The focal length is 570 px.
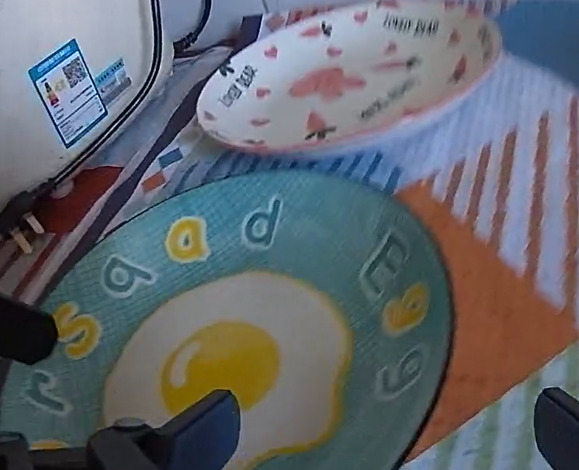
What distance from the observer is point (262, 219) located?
0.274m

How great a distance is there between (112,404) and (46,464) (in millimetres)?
156

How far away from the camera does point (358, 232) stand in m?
0.242

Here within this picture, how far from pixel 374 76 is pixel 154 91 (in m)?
0.190

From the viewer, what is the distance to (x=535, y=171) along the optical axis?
26.5cm

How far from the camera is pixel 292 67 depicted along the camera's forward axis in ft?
1.358

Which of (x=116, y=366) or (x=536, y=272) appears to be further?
(x=116, y=366)

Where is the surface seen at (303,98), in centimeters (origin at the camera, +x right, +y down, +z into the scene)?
(0.8, -9.1, 38.2)

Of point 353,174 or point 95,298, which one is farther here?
point 353,174

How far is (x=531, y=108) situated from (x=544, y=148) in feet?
0.131

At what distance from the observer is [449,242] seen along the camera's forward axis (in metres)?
0.249

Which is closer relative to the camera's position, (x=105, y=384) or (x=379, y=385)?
(x=379, y=385)

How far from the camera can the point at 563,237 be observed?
0.228 meters

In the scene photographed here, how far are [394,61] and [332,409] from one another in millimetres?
267

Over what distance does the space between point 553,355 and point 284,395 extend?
0.100 m

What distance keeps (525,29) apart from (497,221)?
0.204 m

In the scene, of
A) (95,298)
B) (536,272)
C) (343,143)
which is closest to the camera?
(536,272)

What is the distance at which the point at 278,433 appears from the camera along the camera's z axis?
197 mm

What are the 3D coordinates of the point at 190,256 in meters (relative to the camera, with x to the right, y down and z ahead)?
(-0.048, 0.010, 0.279)

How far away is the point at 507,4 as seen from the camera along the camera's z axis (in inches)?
15.92

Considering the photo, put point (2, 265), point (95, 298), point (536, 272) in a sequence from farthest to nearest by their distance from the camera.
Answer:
1. point (2, 265)
2. point (95, 298)
3. point (536, 272)

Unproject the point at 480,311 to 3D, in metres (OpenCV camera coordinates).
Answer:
(0.074, 0.030, 0.216)

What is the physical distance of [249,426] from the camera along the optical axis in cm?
20.3
